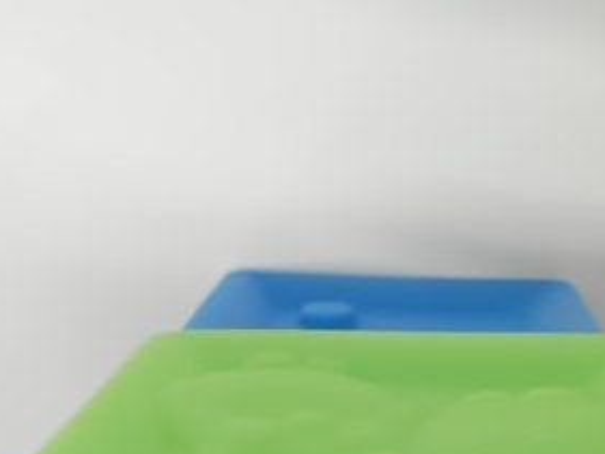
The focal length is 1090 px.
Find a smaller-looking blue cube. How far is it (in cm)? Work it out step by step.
Position in the image: (252, 298)
Edge pixels: (205, 299), (587, 305)
Span in pixels = √((587 - 205)² + (305 - 299)²) = 382 px
True span ≈ 5.4 cm
Distance = focal length · true span / span in pixels = 1090 · 5.4 / 382 = 15.4 cm
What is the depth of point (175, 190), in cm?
16.3
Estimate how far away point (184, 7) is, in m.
0.155
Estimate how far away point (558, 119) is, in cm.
16.0
